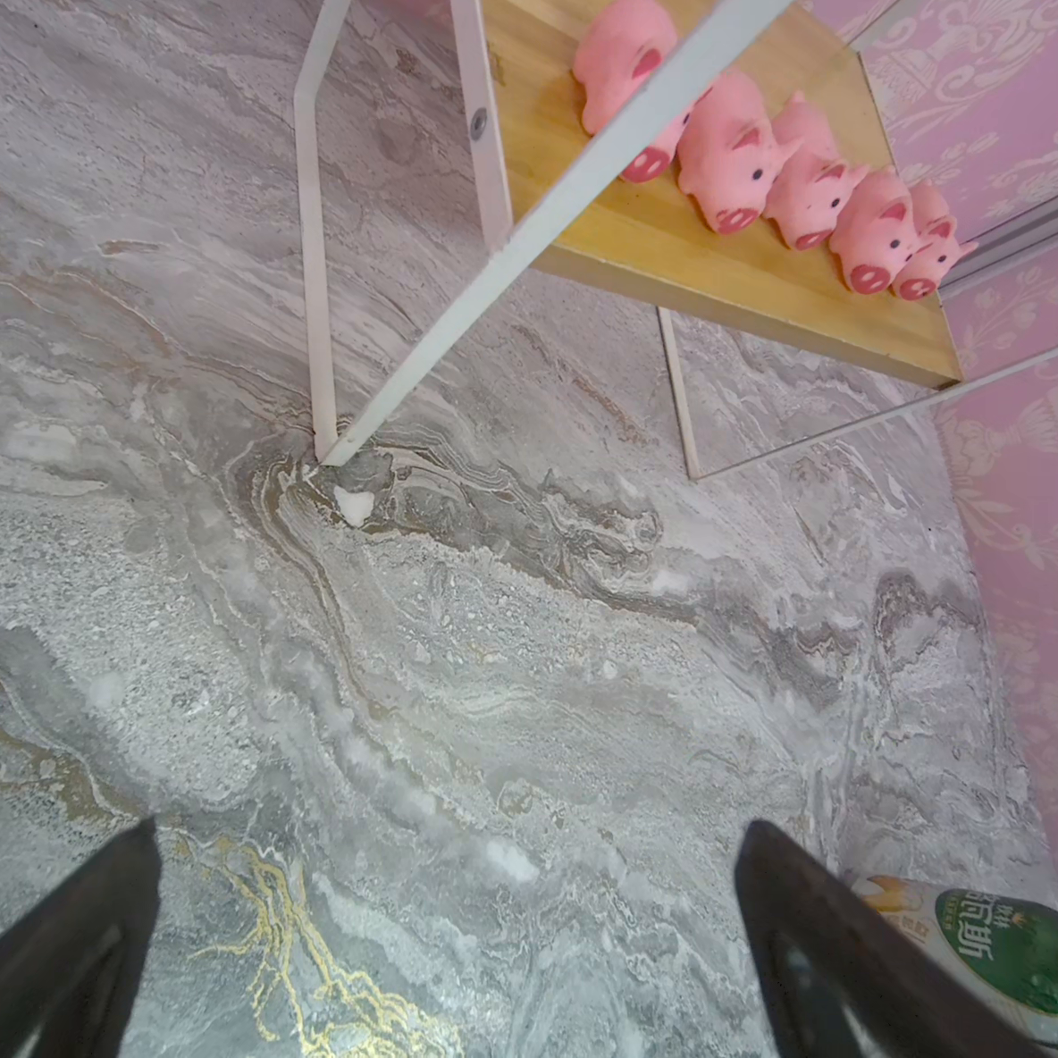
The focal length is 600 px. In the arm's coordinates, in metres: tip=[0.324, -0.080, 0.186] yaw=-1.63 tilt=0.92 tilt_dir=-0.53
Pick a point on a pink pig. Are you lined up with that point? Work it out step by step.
Pink pig: pixel (815, 184)
Spot straight below the gripper: (219, 777)
Error right in the image ≈ 0.148 m
Error up in the image ≈ 0.192 m
Image right, in the arm's axes = (cos(yaw), sin(yaw)) = (cos(-1.63), sin(-1.63)) = (-0.059, -0.998)
Image up, in the arm's axes = (-sin(yaw), cos(yaw)) = (0.998, -0.059)
Move = error right × image right + error up × image up = 0.148 × (-0.059, -0.998) + 0.192 × (0.998, -0.059) = (0.183, -0.159) m
Goal = tip + move = (0.324, -0.080) + (0.183, -0.159) = (0.507, -0.239) m
Length of the move = √(0.183² + (-0.159)²) = 0.242 m
Lined up (within 0.02 m)? 0.242 ≥ 0.02, so no
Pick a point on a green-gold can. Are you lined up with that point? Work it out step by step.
Green-gold can: pixel (1005, 944)
Spot straight below the gripper: (219, 777)
Error right in the image ≈ 0.412 m
Error up in the image ≈ -0.091 m
Image right, in the arm's axes = (cos(yaw), sin(yaw)) = (cos(-1.63), sin(-1.63)) = (-0.059, -0.998)
Image up, in the arm's axes = (-sin(yaw), cos(yaw)) = (0.998, -0.059)
Move = error right × image right + error up × image up = 0.412 × (-0.059, -0.998) + (-0.091) × (0.998, -0.059) = (-0.115, -0.406) m
Goal = tip + move = (0.324, -0.080) + (-0.115, -0.406) = (0.209, -0.486) m
Length of the move = √((-0.115)² + (-0.406)²) = 0.422 m
Lined up (within 0.02 m)? 0.422 ≥ 0.02, so no
